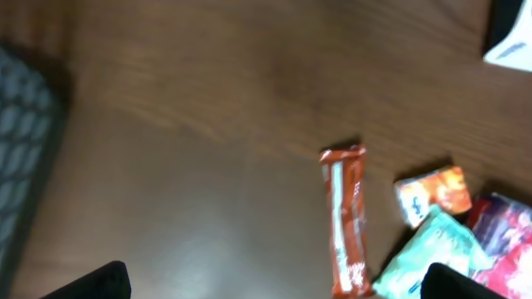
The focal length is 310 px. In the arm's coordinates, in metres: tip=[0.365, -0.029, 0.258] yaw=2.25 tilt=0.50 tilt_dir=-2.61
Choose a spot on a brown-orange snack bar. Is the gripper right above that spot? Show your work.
Brown-orange snack bar: pixel (345, 222)
Where the gripper would land: (254, 206)
Offset right in the picture ≈ 0.104 m
Offset up in the picture ≈ -0.016 m
Picture right, in the arm's axes = (cos(yaw), sin(yaw)) = (cos(2.25), sin(2.25)) = (-0.628, 0.778)
Picture up, in the arm's axes = (-sin(yaw), cos(yaw)) = (-0.778, -0.628)
Move = offset right × picture right + offset up × picture up = 0.104 × (-0.628, 0.778) + (-0.016) × (-0.778, -0.628) = (-0.053, 0.091) m
Goal = tip + move = (0.365, -0.029) + (-0.053, 0.091) = (0.312, 0.062) m
Distance to move = √((-0.053)² + 0.091²) = 0.105 m
Lined up (within 0.02 m)? 0.105 ≥ 0.02, so no
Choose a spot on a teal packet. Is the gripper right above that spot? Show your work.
Teal packet: pixel (433, 243)
Where the gripper would land: (254, 206)
Offset right in the picture ≈ 0.193 m
Offset up in the picture ≈ -0.035 m
Picture right, in the arm's axes = (cos(yaw), sin(yaw)) = (cos(2.25), sin(2.25)) = (-0.628, 0.778)
Picture up, in the arm's axes = (-sin(yaw), cos(yaw)) = (-0.778, -0.628)
Move = offset right × picture right + offset up × picture up = 0.193 × (-0.628, 0.778) + (-0.035) × (-0.778, -0.628) = (-0.094, 0.172) m
Goal = tip + move = (0.365, -0.029) + (-0.094, 0.172) = (0.271, 0.143) m
Distance to move = √((-0.094)² + 0.172²) = 0.196 m
Lined up (within 0.02 m)? 0.196 ≥ 0.02, so no
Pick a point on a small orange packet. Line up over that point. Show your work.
Small orange packet: pixel (433, 191)
Where the gripper would land: (254, 206)
Offset right in the picture ≈ 0.200 m
Offset up in the picture ≈ 0.021 m
Picture right, in the arm's axes = (cos(yaw), sin(yaw)) = (cos(2.25), sin(2.25)) = (-0.628, 0.778)
Picture up, in the arm's axes = (-sin(yaw), cos(yaw)) = (-0.778, -0.628)
Move = offset right × picture right + offset up × picture up = 0.200 × (-0.628, 0.778) + 0.021 × (-0.778, -0.628) = (-0.142, 0.142) m
Goal = tip + move = (0.365, -0.029) + (-0.142, 0.142) = (0.223, 0.113) m
Distance to move = √((-0.142)² + 0.142²) = 0.201 m
Lined up to begin with (within 0.02 m)? 0.201 ≥ 0.02, so no
